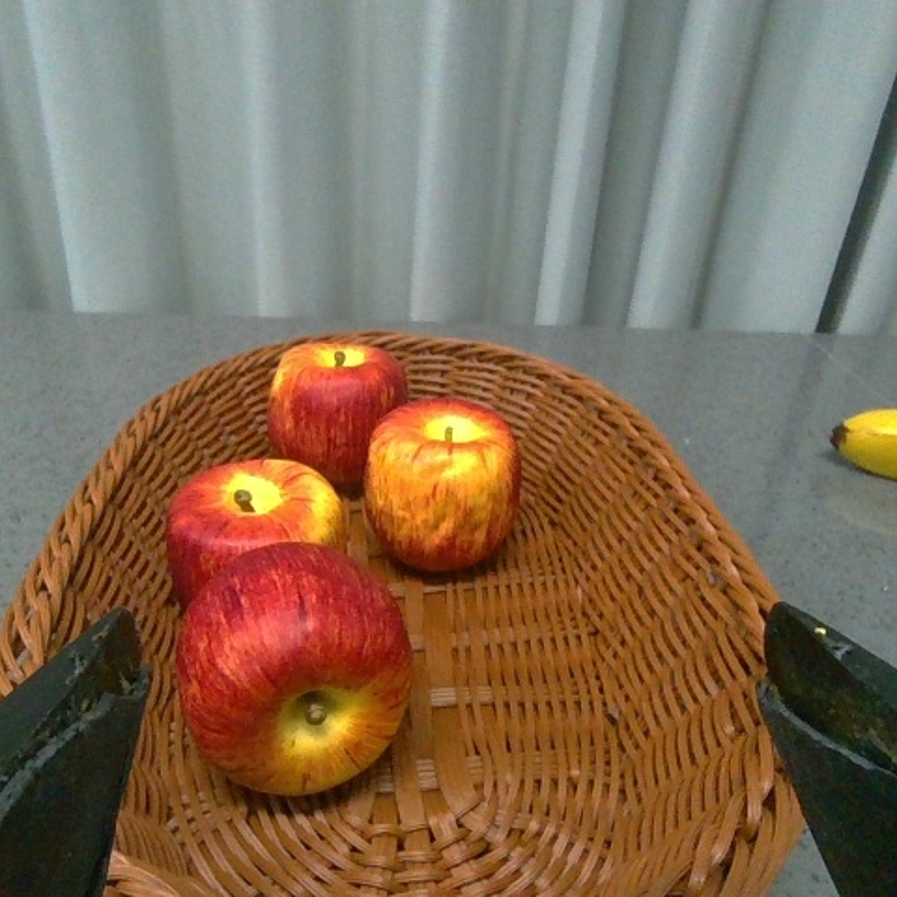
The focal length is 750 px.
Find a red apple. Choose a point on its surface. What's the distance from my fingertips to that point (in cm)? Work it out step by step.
Where the fingertips would meet: pixel (436, 617), depth ~ 10.2 cm
Red apple: pixel (242, 505), depth ~ 26.9 cm
Forward = object depth - fingertip depth = 26.9 - 10.2 = 16.7 cm
Right of the fingertips ~ -5.5 cm
Down from the fingertips ~ -0.5 cm
Total distance = sqrt(forward**2 + right**2 + down**2) = sqrt(16.7**2 + (-5.5)**2 + (-0.5)**2) = 17.6 cm
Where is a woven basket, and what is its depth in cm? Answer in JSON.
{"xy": [582, 748], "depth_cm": 24.9}
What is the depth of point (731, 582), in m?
0.240
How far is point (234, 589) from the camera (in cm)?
20.6
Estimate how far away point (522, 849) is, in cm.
22.2
